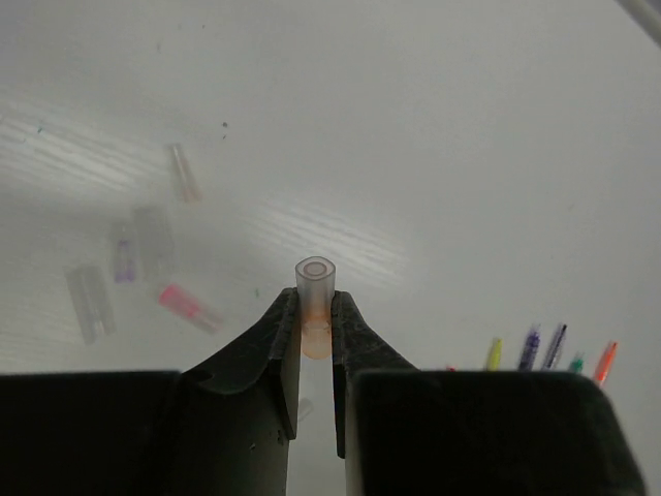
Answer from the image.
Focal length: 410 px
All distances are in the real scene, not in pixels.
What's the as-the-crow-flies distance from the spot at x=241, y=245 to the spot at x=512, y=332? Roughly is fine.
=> Approx. 26 centimeters.
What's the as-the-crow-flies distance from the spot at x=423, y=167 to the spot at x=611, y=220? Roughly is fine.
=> Approx. 24 centimeters.
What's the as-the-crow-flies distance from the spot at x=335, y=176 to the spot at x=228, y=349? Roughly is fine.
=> Approx. 20 centimeters.
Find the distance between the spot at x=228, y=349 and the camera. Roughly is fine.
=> Approx. 9 centimeters.
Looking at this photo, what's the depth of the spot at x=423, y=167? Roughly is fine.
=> Approx. 30 centimeters.
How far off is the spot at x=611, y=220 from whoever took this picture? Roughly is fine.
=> Approx. 40 centimeters.
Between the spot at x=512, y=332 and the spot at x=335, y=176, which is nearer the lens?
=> The spot at x=335, y=176.
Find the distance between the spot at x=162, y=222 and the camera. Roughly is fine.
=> Approx. 24 centimeters.
